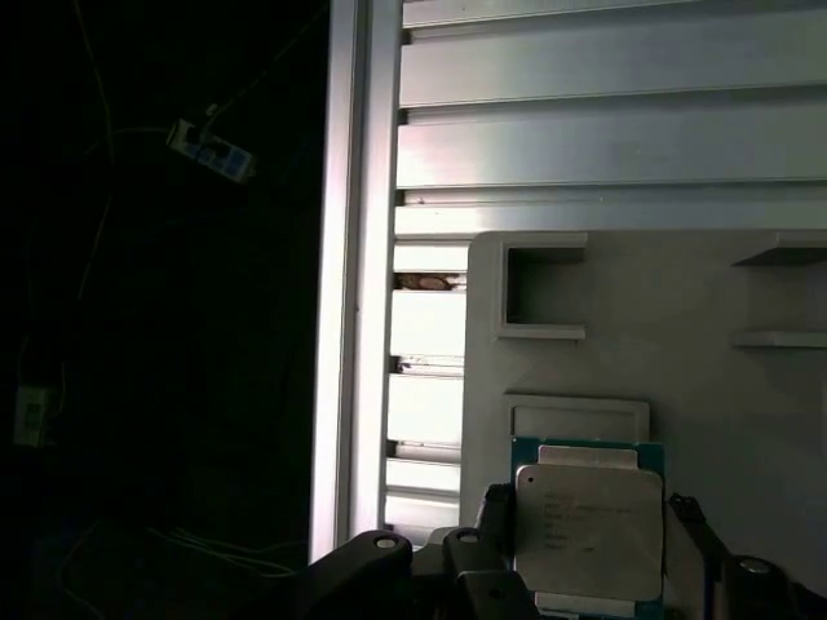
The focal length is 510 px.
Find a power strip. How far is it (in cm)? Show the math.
Position in the image: (211, 151)
Opposite edges: (205, 166), (219, 138)
Span in the image = sqrt((219 - 205)^2 + (166 - 138)^2) = 31 px
True span: about 6.8 cm
Depth = focal length * true span / span in the image = 510 * 6.8 / 31 = 111.9 cm
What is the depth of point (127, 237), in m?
1.167
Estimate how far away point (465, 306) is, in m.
0.226
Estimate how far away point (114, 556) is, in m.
1.119
